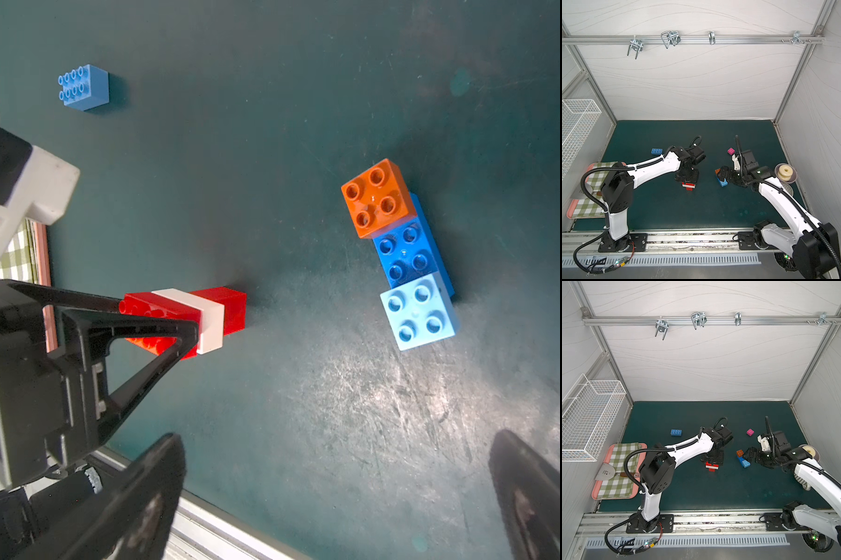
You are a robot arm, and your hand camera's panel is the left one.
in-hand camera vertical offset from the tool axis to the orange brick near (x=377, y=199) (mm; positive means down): -45
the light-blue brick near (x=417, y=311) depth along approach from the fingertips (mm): 82
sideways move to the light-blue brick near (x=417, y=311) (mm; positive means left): -49
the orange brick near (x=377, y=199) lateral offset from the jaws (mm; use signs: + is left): -28
